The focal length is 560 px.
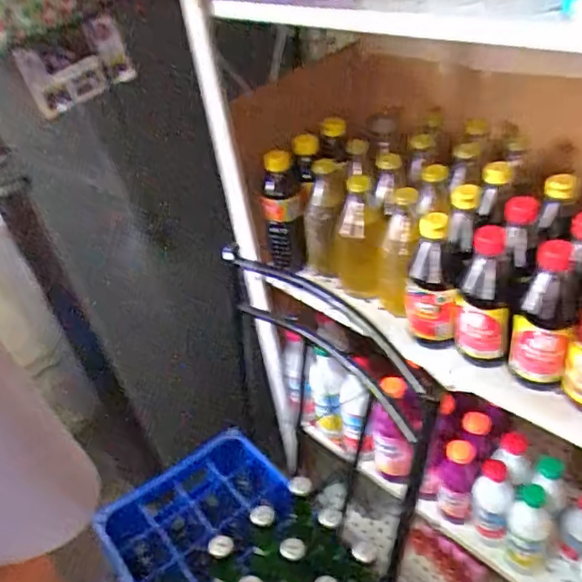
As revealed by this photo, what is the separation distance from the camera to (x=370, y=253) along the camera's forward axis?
2.339 ft

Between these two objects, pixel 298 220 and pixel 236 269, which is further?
pixel 236 269

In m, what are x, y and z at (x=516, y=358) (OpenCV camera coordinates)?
(0.245, 0.074, 0.609)

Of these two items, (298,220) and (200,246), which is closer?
(298,220)

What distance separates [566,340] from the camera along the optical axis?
562mm

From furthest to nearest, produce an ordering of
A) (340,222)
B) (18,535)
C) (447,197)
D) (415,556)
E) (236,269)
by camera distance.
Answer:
(415,556) → (236,269) → (340,222) → (447,197) → (18,535)

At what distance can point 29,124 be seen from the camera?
757mm

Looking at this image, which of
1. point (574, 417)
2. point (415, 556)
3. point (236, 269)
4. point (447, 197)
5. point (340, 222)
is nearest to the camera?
point (574, 417)

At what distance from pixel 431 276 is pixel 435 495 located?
0.431 meters

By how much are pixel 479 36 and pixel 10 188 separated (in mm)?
647

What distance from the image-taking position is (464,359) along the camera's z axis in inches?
26.03

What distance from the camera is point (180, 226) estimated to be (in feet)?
2.860

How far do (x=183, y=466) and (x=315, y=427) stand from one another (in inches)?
9.46

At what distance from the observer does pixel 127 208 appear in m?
0.924

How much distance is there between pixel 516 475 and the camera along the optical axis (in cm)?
77.5

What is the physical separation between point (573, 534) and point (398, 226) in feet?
1.610

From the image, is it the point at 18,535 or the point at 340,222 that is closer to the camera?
the point at 18,535

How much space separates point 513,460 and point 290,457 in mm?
446

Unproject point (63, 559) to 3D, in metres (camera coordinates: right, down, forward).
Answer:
(-0.348, 0.411, 0.856)

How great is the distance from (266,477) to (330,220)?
17.64 inches

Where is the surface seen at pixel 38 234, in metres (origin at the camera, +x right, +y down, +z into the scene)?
(-0.369, -0.083, 0.818)

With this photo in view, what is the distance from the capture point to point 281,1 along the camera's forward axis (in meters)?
0.560

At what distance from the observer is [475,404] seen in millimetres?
848
